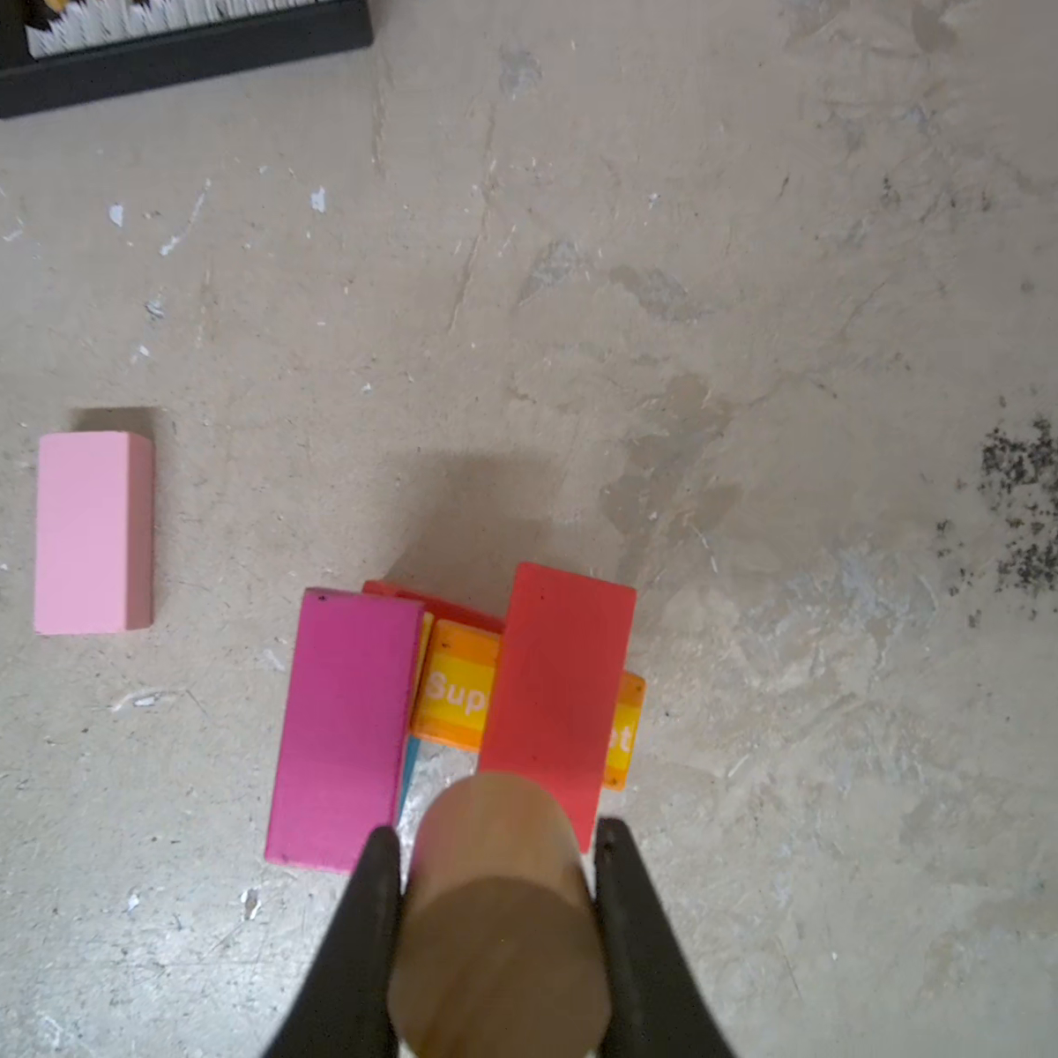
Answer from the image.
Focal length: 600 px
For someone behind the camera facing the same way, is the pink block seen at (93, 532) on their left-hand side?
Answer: yes
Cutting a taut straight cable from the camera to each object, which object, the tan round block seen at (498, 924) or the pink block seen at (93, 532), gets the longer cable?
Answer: the pink block
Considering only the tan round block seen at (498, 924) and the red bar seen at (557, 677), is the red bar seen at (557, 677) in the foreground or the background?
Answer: the background
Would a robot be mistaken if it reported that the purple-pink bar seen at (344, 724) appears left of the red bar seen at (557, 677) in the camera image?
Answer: no
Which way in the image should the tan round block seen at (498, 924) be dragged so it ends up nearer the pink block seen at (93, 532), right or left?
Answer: left
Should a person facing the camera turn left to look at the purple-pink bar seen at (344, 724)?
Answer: no
